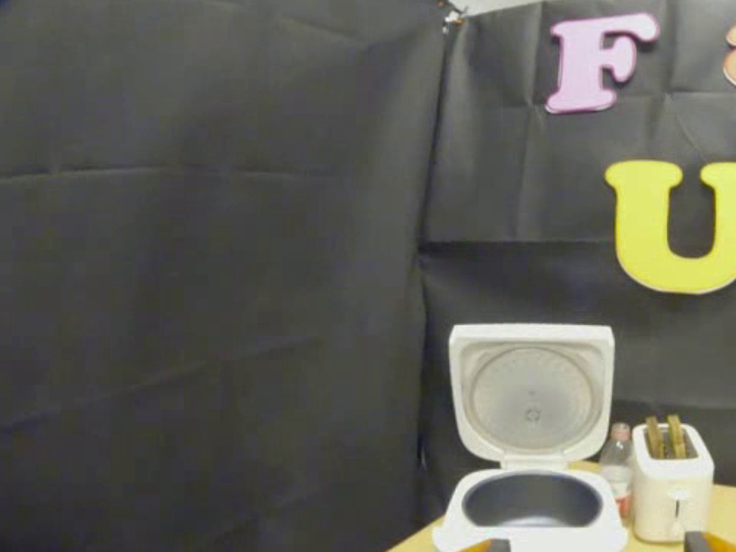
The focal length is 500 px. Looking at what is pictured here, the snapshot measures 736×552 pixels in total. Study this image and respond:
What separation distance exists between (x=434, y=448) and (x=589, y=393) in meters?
0.757

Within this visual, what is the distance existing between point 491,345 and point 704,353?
555 millimetres

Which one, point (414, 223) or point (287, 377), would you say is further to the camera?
point (414, 223)

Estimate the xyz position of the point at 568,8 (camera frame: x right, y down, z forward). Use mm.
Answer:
(455, -899, 1156)

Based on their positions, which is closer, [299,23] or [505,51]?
[299,23]

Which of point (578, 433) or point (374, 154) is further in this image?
point (374, 154)

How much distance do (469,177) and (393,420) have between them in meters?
0.749

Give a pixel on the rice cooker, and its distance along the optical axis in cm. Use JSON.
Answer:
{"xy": [532, 508], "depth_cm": 67.8}

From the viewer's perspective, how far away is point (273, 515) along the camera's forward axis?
978mm

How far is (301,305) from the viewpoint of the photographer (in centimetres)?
110.5

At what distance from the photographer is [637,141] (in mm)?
982

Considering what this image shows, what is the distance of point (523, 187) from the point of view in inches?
46.31

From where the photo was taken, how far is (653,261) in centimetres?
93.5

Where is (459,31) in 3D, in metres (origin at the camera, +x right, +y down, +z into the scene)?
(0.192, -0.891, 1.406)

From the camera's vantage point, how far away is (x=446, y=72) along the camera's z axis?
1.404 m

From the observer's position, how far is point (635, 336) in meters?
0.964

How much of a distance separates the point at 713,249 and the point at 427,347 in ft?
2.633

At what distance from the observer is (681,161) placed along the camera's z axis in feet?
2.970
